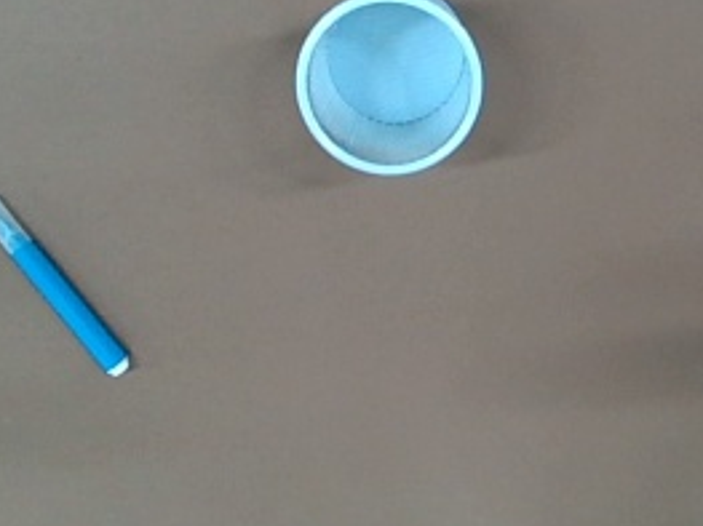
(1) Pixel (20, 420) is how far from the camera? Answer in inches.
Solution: 27.1 in.
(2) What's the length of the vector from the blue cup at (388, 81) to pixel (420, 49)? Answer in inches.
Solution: 1.0 in.
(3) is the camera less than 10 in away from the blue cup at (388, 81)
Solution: No.
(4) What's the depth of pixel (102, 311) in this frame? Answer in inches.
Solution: 25.9 in.
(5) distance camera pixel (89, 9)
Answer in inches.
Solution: 23.4 in.
